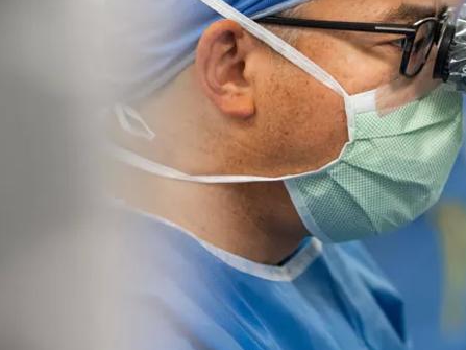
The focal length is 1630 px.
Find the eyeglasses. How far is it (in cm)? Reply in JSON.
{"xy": [410, 42], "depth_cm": 108.7}
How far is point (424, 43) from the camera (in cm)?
109.5
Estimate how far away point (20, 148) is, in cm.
67.4
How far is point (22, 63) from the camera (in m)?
0.670
